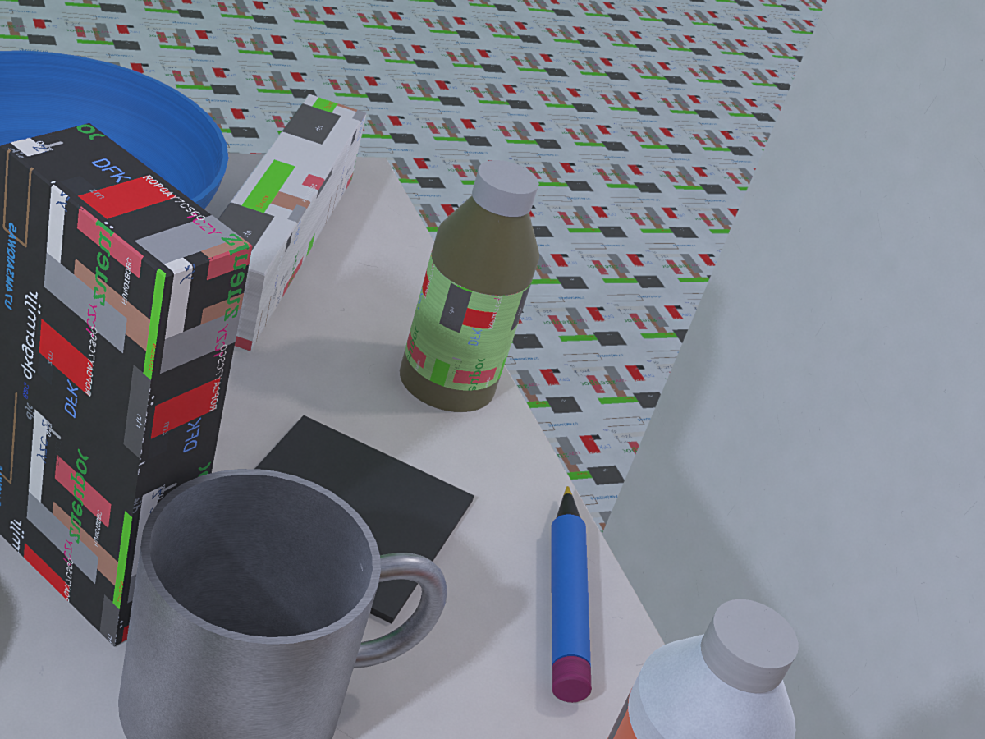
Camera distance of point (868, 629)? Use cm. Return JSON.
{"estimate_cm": 96.0}
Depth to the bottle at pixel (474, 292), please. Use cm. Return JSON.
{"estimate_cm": 67.4}
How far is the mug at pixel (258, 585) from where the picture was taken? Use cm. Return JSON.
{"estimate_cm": 55.7}
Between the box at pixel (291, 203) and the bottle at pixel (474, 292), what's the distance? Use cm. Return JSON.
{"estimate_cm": 13.2}
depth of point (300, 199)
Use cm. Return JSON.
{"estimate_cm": 74.9}
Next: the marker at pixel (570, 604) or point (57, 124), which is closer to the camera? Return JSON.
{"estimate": "marker at pixel (570, 604)"}
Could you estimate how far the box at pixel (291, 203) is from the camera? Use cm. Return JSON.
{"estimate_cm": 74.4}
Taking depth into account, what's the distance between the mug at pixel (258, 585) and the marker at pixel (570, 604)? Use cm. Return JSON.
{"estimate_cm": 13.9}
